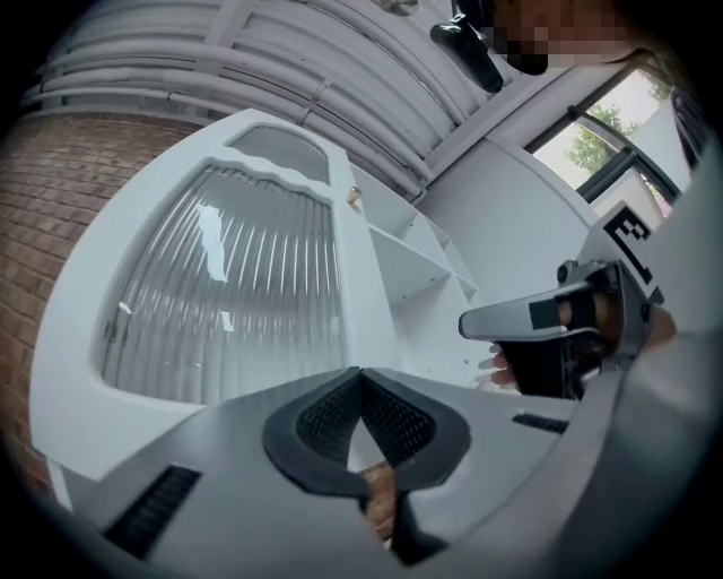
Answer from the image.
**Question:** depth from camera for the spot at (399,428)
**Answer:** Roughly 7.0 centimeters.

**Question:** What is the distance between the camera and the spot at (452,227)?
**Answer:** About 121.7 centimeters from the camera.

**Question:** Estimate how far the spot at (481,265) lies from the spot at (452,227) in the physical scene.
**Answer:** Roughly 39.8 centimeters in a straight line.

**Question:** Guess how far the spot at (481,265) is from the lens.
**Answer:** About 100.3 centimeters.

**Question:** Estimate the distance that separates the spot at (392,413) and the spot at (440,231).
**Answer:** It comes to 88.4 centimeters.

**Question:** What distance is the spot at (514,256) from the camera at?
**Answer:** 83.7 centimeters, roughly.

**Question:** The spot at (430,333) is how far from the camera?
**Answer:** 54.7 centimeters or so.

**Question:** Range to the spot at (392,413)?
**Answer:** 7.5 centimeters from the camera.

